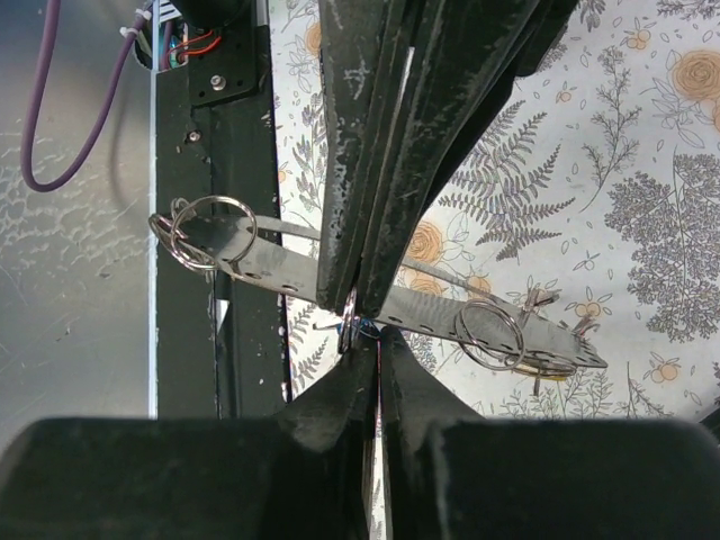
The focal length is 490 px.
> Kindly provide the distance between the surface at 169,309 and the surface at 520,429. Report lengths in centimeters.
About 43.8 centimeters.
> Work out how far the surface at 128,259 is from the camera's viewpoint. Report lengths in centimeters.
About 45.7 centimeters.
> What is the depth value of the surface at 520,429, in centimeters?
About 3.3 centimeters.
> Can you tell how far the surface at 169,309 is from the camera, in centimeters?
About 43.2 centimeters.
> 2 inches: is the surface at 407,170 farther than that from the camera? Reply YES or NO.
YES.
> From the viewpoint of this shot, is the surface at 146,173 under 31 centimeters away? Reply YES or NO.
NO.
